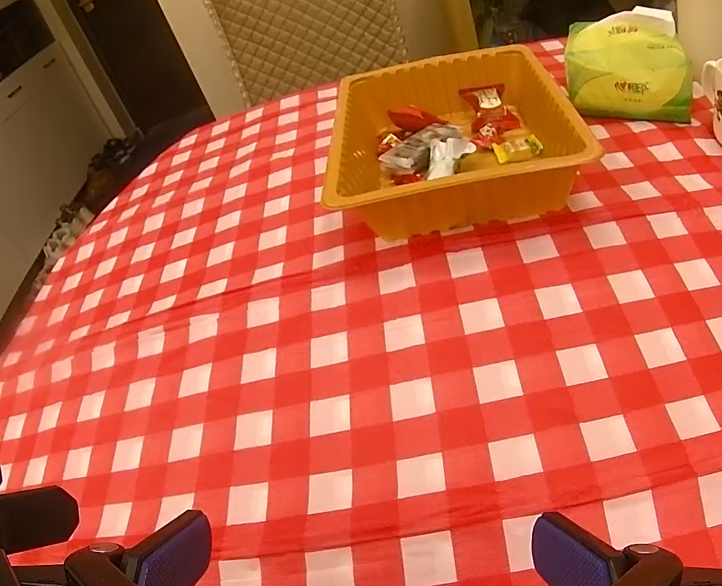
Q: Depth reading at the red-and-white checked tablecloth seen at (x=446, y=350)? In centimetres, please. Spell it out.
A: Thirty-five centimetres
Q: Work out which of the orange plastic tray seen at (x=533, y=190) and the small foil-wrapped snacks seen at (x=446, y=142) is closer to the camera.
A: The orange plastic tray
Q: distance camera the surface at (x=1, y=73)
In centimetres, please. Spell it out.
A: Two hundred fifteen centimetres
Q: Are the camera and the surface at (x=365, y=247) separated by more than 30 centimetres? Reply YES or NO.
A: YES
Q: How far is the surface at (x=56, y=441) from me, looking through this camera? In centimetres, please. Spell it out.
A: Forty-one centimetres
